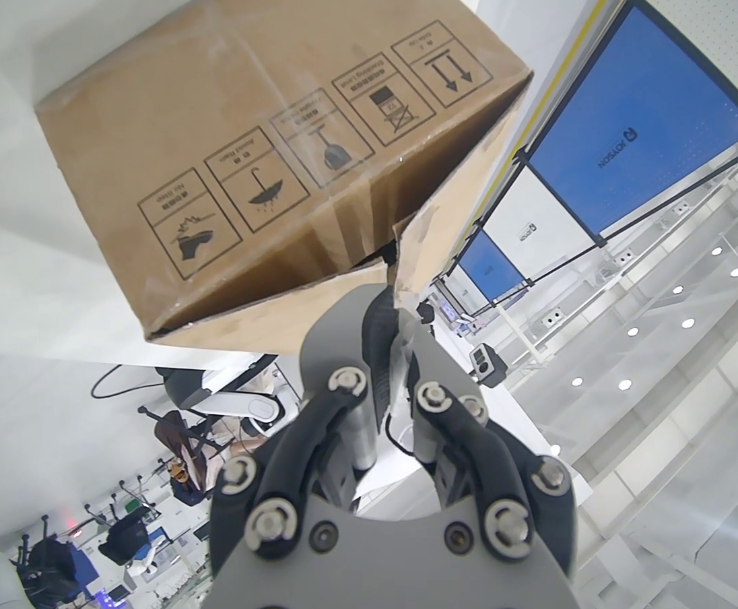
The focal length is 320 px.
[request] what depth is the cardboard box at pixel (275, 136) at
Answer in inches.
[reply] approx. 6.4 inches
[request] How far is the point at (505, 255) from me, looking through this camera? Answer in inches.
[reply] approx. 151.8 inches
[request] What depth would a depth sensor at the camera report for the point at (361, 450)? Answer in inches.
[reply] approx. 3.7 inches
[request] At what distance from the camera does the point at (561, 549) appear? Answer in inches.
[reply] approx. 2.2 inches
